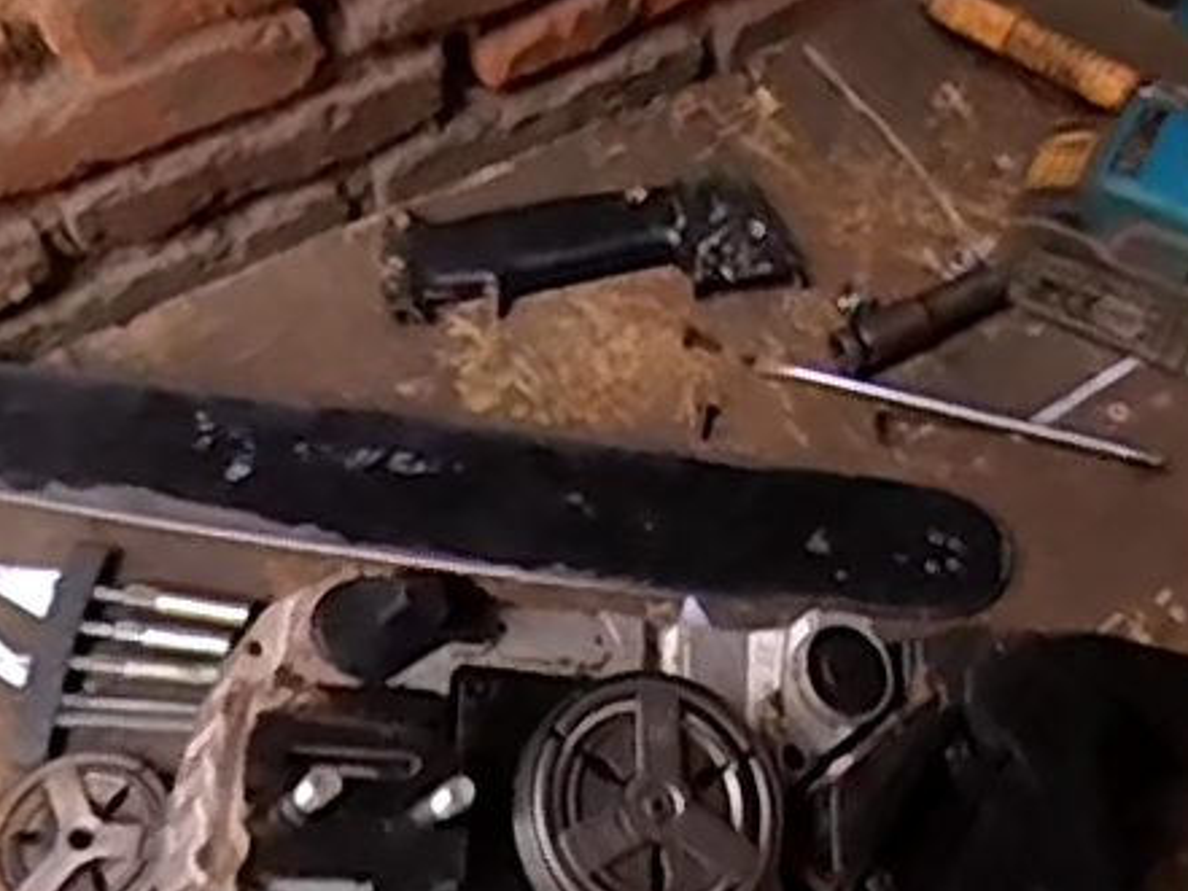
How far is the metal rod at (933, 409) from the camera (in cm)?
67.6
